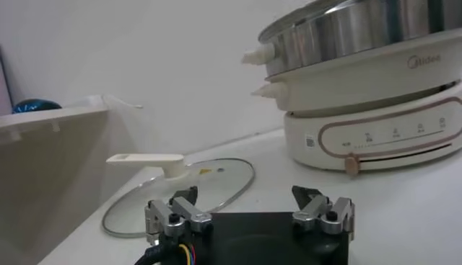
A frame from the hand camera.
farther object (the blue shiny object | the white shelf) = blue shiny object
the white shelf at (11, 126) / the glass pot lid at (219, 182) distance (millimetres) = 371
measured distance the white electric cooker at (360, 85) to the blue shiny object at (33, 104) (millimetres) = 618
